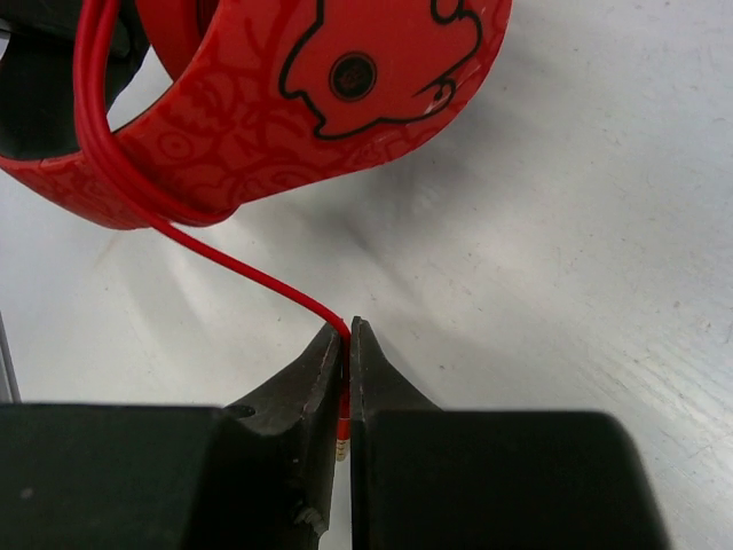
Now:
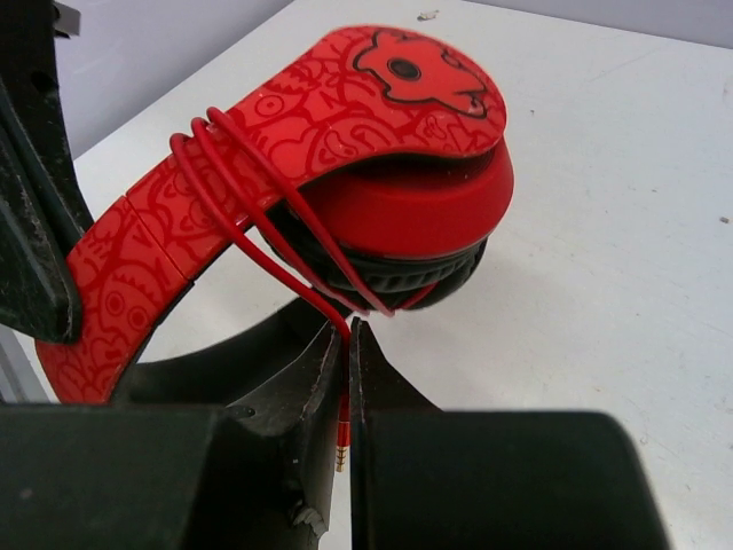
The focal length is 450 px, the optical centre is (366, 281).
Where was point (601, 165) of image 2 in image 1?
out of view
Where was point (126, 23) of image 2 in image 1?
out of view
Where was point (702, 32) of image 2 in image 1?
out of view
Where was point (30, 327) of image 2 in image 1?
moved
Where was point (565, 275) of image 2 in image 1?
out of view
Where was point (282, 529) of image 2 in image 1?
on the gripper
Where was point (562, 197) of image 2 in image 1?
out of view
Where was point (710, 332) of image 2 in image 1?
out of view
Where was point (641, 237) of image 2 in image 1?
out of view
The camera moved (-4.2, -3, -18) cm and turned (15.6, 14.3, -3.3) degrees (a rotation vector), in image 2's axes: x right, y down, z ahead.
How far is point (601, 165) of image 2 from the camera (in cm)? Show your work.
In image 1: out of view, so can't triangulate
Depth ≈ 40.9 cm
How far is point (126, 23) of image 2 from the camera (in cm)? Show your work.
In image 1: out of view, so can't triangulate
Depth ≈ 63.3 cm
